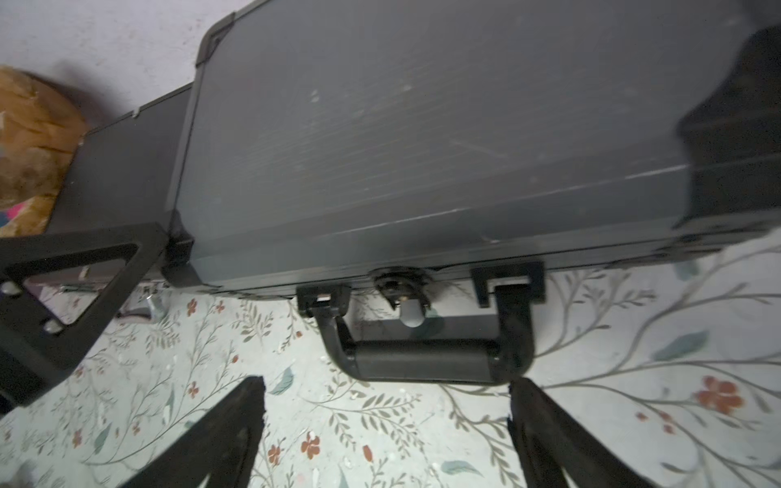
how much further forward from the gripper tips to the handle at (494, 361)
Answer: About 0.049 m.
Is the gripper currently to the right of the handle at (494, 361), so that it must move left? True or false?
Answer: False.
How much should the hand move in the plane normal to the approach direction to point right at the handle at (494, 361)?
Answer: Right by 0.061 m, then down by 0.041 m.
